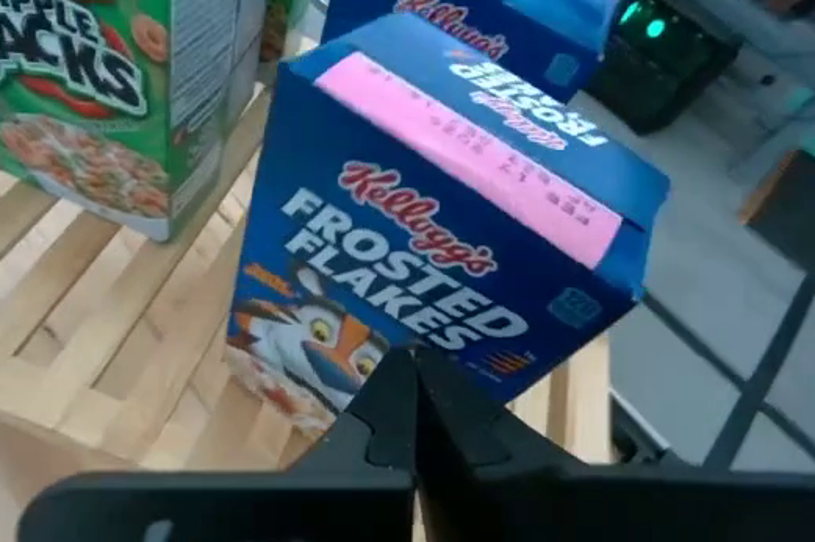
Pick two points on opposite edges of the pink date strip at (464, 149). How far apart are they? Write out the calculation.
True size ≈ 5.5 cm
Endpoints: (336, 64), (609, 246)
Apparent size = √((609 - 336)² + (246 - 64)²) = 328 px
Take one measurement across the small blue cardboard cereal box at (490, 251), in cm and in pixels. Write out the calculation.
True size ≈ 7.4 cm
Endpoints: (252, 200), (640, 283)
Apparent size = √((640 - 252)² + (283 - 200)²) = 397 px
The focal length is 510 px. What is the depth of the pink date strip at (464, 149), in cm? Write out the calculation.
Depth = focal length × true size / apparent size = 510 × 5.5 / 328 = 8.6 cm
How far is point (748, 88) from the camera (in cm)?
253.8
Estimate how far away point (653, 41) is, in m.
2.207
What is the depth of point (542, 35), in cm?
13.4
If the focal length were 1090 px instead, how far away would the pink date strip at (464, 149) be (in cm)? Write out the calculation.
Depth = focal length × true size / apparent size = 1090 × 5.5 / 328 = 18.3 cm
